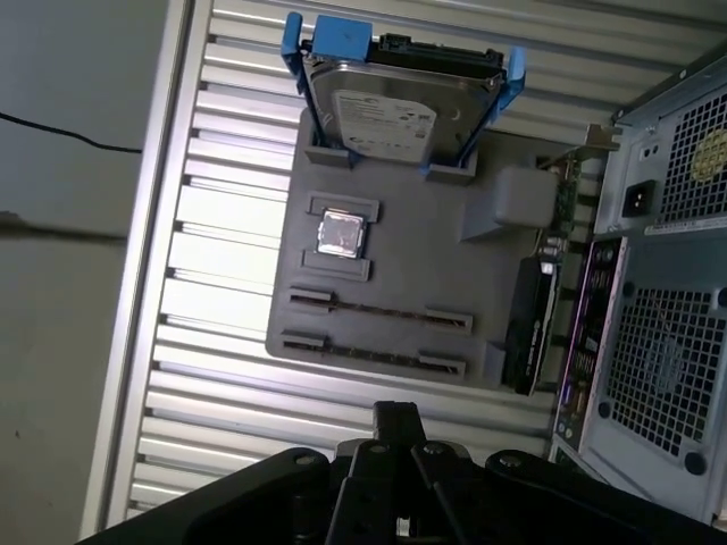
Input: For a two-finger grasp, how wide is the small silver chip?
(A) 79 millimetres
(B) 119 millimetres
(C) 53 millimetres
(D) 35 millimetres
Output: (D)
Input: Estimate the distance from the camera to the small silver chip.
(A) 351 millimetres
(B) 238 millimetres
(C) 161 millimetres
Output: (A)
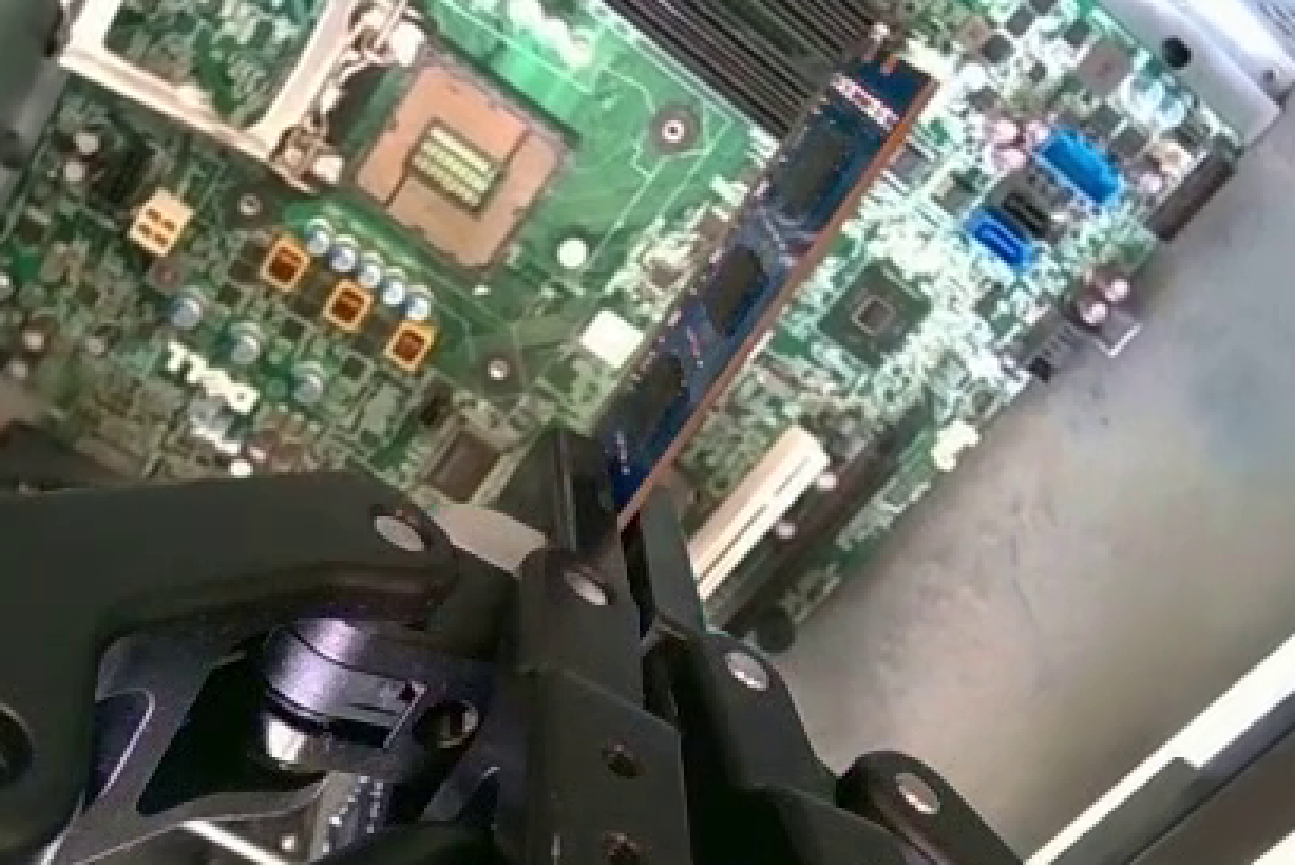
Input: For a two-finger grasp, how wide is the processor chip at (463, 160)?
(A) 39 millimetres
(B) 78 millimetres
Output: (A)
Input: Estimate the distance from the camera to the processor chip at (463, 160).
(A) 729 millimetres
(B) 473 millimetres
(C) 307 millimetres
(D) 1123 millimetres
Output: (C)
